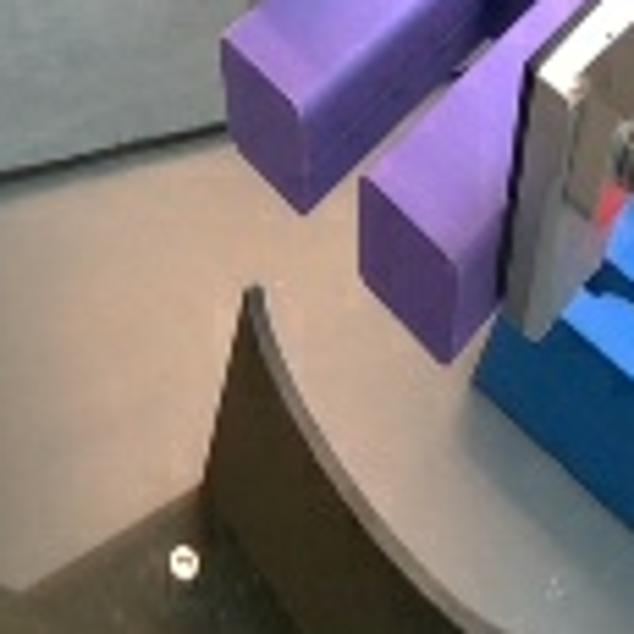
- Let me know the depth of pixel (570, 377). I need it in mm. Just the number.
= 371
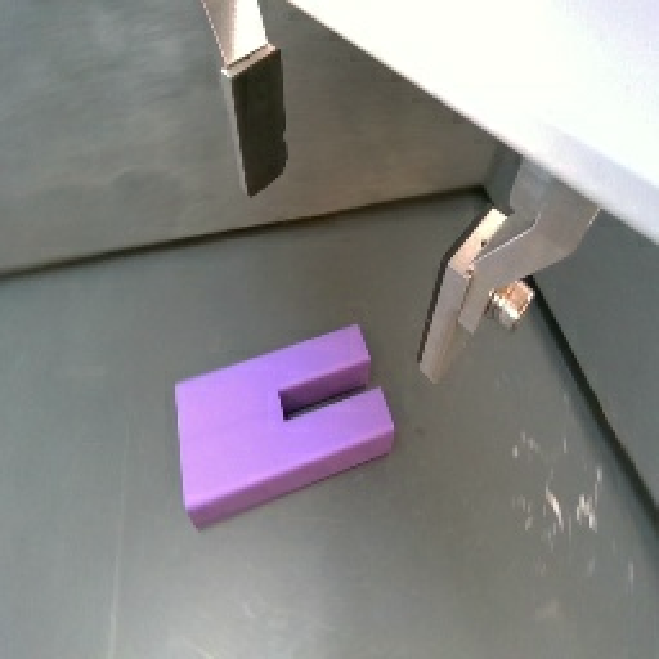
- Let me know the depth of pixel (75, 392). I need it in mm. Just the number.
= 227
